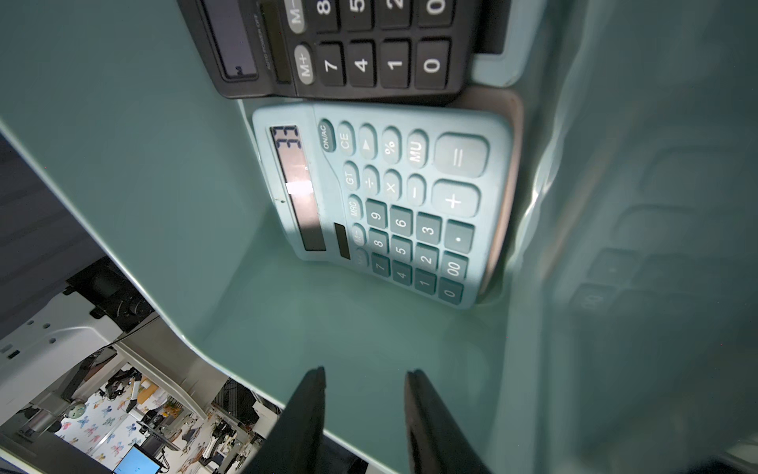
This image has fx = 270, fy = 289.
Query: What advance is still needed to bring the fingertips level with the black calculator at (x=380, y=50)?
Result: 0.072 m
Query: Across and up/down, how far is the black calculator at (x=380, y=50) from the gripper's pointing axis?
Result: right: 0.004 m, then up: 0.102 m
